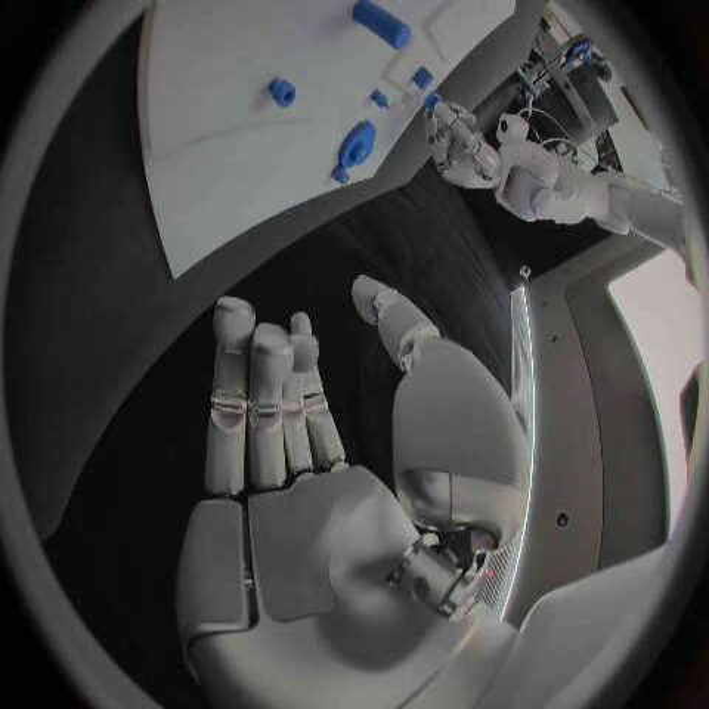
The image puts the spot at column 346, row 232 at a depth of 810 millimetres.
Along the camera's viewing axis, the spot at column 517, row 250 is 2028 millimetres out.
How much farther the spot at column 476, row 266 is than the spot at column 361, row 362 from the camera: 956 millimetres.
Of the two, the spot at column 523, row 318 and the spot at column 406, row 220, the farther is the spot at column 523, row 318.
